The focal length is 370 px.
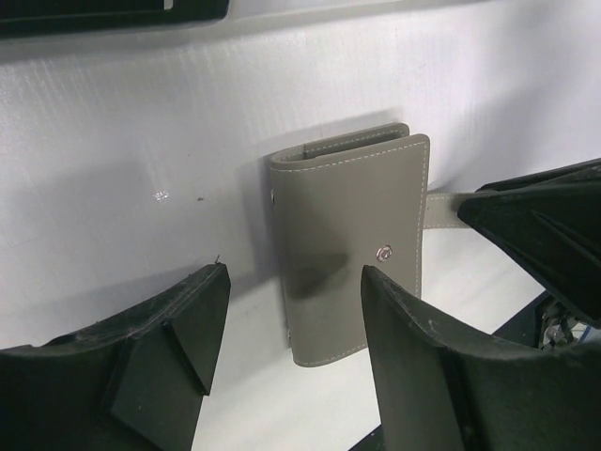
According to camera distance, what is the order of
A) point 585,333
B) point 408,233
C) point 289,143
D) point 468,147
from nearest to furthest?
point 289,143 → point 408,233 → point 468,147 → point 585,333

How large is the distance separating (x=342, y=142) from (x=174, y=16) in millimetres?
88

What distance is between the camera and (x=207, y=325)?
11.6 cm

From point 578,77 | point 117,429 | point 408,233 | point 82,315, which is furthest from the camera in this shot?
point 578,77

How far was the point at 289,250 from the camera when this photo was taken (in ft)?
0.507

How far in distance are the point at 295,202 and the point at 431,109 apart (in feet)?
0.320

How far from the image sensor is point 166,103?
12.3cm

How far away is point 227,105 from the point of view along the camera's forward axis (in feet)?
0.440

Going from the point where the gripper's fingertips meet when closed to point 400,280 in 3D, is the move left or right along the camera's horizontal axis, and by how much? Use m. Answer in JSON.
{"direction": "right", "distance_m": 0.054}

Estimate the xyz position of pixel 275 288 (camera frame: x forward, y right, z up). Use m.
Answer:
(0.173, -0.014, -0.028)

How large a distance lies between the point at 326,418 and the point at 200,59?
210 millimetres

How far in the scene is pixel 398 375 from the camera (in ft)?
0.276

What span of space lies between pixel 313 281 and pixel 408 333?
3.35 inches

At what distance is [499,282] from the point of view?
0.291m

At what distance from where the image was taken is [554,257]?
0.172 meters

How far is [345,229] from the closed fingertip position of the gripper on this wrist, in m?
0.029

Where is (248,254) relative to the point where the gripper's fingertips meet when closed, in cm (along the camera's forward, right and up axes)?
(1.0, -2.0, 0.5)

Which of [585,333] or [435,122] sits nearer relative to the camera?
[435,122]

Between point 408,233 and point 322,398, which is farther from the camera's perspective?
point 322,398

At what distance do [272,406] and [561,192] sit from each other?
6.99 inches

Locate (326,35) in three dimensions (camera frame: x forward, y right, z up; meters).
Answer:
(0.145, 0.009, 0.077)

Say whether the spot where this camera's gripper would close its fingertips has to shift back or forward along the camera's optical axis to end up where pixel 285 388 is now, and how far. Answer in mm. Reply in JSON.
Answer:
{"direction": "forward", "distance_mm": 50}

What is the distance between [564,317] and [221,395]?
1.227ft

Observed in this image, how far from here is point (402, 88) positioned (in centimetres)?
17.5

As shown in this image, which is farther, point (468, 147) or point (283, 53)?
point (468, 147)

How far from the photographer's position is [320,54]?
147mm

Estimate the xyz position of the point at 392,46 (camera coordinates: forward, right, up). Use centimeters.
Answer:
(16.4, 3.9, 8.2)
